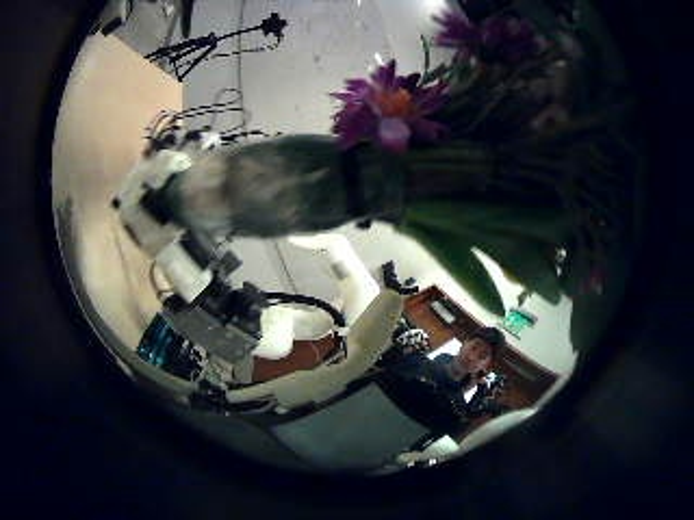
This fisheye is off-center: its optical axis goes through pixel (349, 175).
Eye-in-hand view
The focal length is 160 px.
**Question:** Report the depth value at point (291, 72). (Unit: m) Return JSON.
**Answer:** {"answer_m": 0.980}

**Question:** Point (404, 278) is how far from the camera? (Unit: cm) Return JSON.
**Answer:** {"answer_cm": 130.8}

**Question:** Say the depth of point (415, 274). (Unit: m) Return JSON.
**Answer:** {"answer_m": 1.328}

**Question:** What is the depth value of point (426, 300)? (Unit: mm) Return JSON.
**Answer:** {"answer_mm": 1223}

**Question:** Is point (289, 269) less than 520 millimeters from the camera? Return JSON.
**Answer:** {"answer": false}

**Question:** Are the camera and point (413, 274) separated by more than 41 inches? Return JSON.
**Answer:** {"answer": true}

